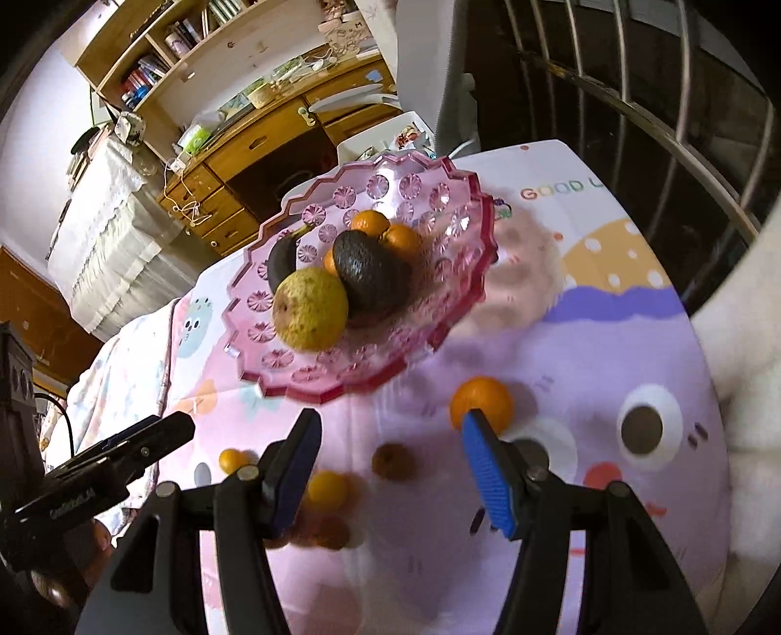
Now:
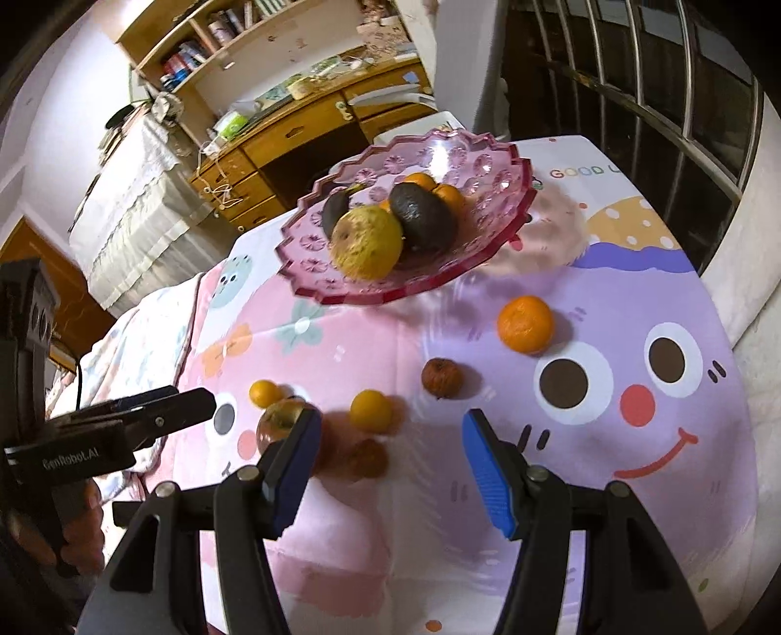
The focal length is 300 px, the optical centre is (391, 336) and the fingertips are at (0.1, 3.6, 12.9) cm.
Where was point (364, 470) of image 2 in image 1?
[327, 543]
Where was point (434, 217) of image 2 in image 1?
[381, 272]
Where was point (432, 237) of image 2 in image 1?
[380, 296]
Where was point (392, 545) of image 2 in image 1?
[361, 604]
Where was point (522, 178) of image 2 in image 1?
[482, 220]
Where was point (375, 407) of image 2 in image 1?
[331, 487]
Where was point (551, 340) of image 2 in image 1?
[510, 420]
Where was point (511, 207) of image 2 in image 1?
[470, 259]
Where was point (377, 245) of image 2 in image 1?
[317, 322]
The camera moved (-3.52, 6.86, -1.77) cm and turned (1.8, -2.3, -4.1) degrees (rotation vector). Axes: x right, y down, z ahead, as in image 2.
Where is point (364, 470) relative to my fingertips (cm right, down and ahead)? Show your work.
Same point in image 1: (327, 543)
Lens distortion: too large to triangulate
Depth by eye ≈ 20.2 cm
Right of the camera ≈ -2.0 cm
Down from the camera ≈ 9.7 cm
From the fingertips = (right, down, depth) - fingertips = (-2.0, 9.7, 20.2) - (0.1, 3.6, 12.9) = (-2.1, 6.1, 7.3) cm
Between the fingers? no
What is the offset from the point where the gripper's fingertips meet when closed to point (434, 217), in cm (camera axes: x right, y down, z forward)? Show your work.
Same point in image 1: (381, 272)
Lens distortion: too large to triangulate
Depth by eye ≈ 25.8 cm
Right of the camera ≈ 3.9 cm
Down from the camera ≈ -11.0 cm
From the fingertips = (right, down, depth) - fingertips = (3.9, -11.0, 25.8) - (0.1, 3.6, 12.9) = (3.8, -14.6, 12.9) cm
Between the fingers? no
